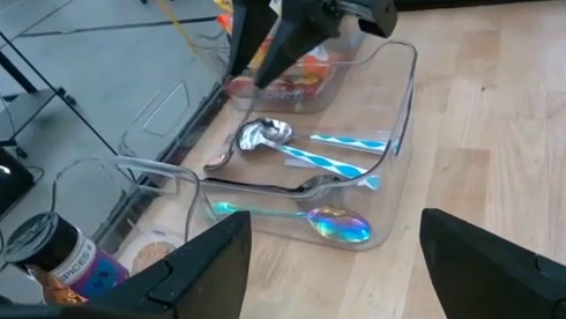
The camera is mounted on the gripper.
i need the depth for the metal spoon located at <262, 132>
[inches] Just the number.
17.3
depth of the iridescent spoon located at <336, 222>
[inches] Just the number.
13.5
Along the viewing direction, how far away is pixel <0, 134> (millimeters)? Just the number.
2459
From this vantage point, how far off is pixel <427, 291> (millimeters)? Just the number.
278
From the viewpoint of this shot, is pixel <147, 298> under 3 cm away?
no
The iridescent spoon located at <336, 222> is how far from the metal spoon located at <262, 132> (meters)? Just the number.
0.151
